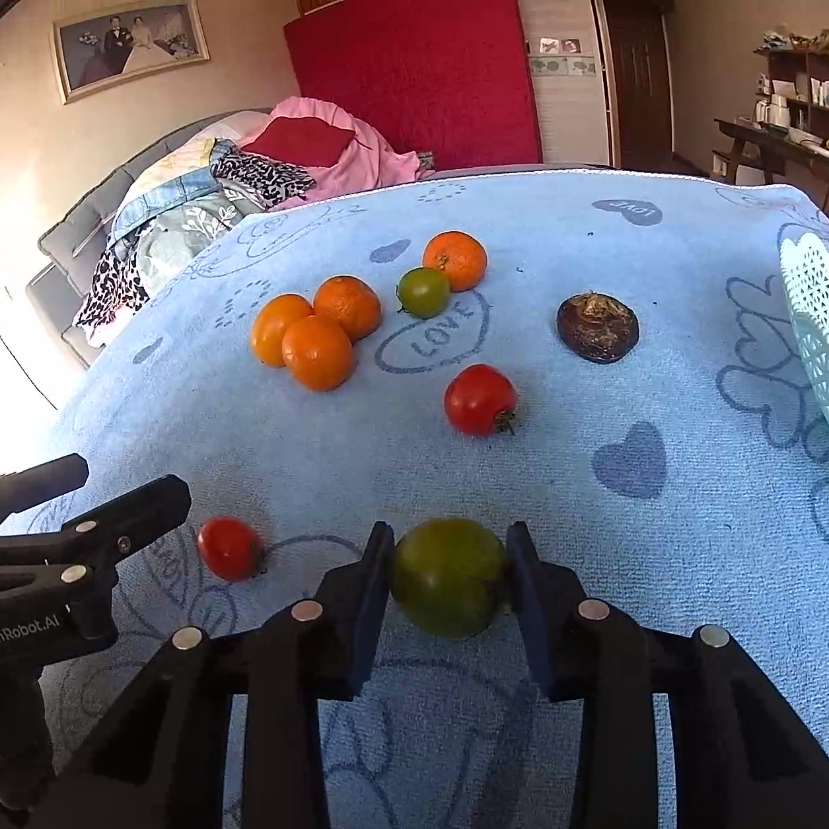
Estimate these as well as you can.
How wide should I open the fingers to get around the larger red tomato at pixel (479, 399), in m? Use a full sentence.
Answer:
The span of the larger red tomato at pixel (479, 399) from edge to edge is 0.030 m.
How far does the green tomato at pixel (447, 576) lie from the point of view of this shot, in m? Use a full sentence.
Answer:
Relative to the camera, the green tomato at pixel (447, 576) sits at a depth of 0.098 m.
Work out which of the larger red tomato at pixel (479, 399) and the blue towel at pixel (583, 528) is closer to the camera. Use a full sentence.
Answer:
Between the larger red tomato at pixel (479, 399) and the blue towel at pixel (583, 528), the one more in the foreground is the blue towel.
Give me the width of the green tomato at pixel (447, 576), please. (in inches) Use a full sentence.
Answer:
From the image, the width of the green tomato at pixel (447, 576) is estimated at 1.1 in.
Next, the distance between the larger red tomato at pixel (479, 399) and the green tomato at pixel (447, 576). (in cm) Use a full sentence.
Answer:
The Euclidean distance from the larger red tomato at pixel (479, 399) to the green tomato at pixel (447, 576) measures 7.7 cm.
